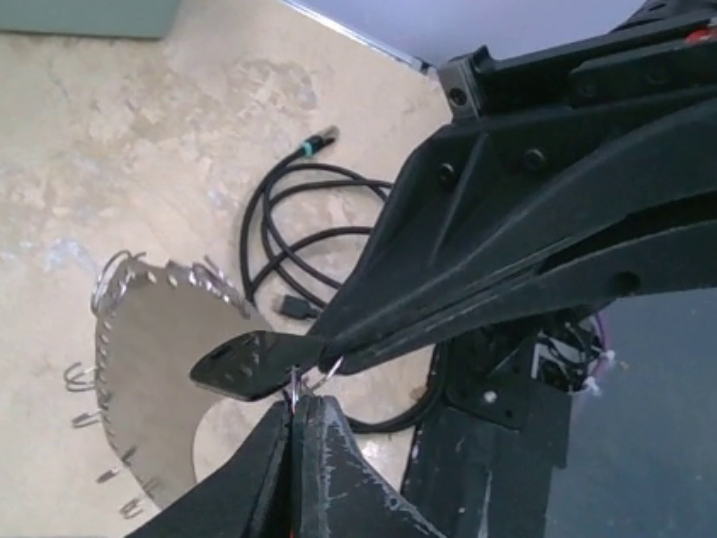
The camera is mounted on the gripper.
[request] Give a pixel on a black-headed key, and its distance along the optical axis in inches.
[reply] (239,366), 7.4 inches
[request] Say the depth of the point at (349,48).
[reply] approximately 28.3 inches
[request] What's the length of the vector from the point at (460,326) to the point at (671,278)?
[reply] approximately 2.2 inches
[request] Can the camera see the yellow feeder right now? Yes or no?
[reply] no
